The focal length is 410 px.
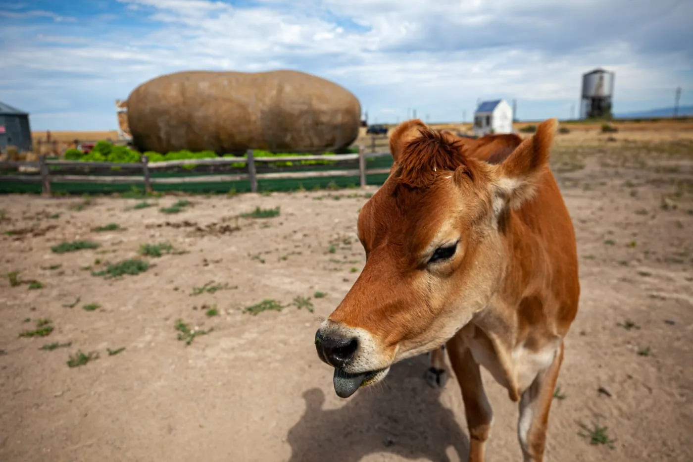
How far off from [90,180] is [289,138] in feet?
22.1

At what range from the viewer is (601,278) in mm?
5812

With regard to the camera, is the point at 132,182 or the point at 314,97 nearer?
the point at 132,182

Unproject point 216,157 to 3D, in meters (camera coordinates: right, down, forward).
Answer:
(-4.63, -2.60, 14.41)

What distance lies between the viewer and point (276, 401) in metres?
3.56

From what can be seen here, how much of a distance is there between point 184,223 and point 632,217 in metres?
9.83

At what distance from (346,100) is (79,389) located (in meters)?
14.0

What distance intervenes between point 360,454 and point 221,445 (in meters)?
1.06

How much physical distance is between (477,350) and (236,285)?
4.00 m

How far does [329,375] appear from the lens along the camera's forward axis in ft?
12.9

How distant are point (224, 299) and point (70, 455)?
251 centimetres

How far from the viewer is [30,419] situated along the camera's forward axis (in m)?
3.31

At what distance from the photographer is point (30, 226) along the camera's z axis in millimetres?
8953

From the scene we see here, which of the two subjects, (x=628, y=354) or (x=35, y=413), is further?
(x=628, y=354)

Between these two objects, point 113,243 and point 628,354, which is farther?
point 113,243

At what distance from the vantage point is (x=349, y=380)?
1676 millimetres

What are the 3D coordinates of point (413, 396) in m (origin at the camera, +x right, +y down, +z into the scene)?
(0.61, 1.52, 3.71)

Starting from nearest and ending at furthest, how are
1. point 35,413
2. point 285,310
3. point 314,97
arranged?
point 35,413 → point 285,310 → point 314,97

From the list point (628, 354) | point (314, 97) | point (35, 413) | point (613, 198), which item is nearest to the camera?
point (35, 413)

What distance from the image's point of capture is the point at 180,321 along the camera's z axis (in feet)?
15.7

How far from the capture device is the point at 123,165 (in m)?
12.4

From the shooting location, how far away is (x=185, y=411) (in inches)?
135

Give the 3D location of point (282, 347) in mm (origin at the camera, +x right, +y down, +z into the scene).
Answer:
(-673, 1236, 4297)
